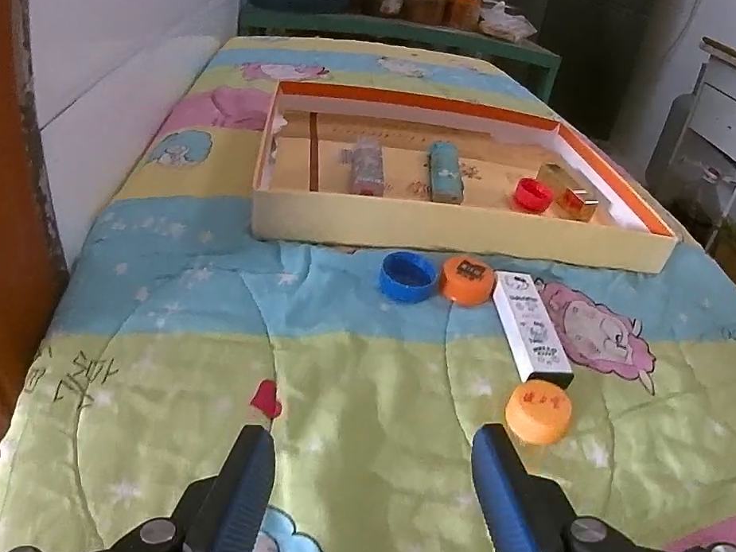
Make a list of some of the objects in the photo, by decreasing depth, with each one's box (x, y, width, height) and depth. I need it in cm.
1. small amber box: [536, 162, 63, 61], 36.1 cm
2. red bottle cap: [513, 177, 41, 37], 35.3 cm
3. blue bottle cap: [379, 251, 60, 53], 27.1 cm
4. orange bottle cap: [441, 255, 55, 51], 25.9 cm
5. shallow cardboard box: [252, 81, 425, 192], 25.8 cm
6. white rectangular box: [493, 272, 81, 117], 22.8 cm
7. orange bottle cap: [505, 380, 67, 65], 19.8 cm

